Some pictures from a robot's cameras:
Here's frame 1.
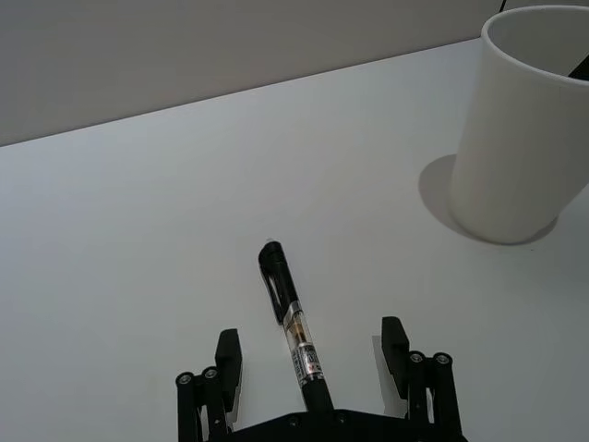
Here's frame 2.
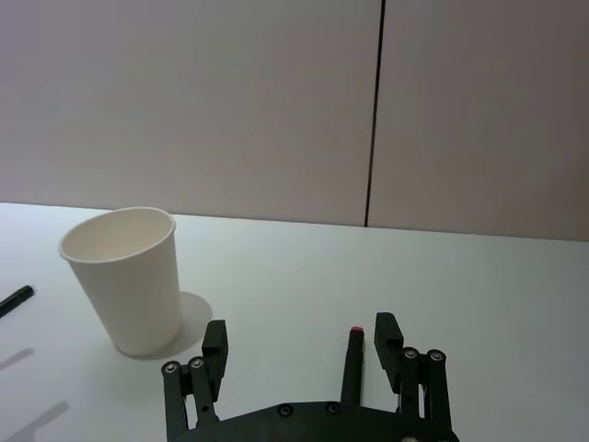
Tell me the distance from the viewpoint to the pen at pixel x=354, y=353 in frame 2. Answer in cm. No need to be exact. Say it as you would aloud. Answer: thirty-one centimetres
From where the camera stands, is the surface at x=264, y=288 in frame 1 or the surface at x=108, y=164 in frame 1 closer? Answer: the surface at x=264, y=288 in frame 1
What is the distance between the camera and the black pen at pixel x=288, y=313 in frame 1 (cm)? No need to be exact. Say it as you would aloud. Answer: nineteen centimetres
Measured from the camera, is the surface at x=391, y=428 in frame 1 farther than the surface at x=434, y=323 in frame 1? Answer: no
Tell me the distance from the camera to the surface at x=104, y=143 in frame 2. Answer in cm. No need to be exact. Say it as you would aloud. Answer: fifty-two centimetres
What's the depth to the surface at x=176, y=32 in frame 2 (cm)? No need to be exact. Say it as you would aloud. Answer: forty-three centimetres
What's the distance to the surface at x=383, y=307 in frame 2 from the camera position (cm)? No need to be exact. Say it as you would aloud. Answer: thirty-eight centimetres
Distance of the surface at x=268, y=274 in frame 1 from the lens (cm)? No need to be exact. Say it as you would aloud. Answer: twenty-one centimetres
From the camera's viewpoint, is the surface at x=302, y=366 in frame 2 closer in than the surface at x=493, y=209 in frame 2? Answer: yes
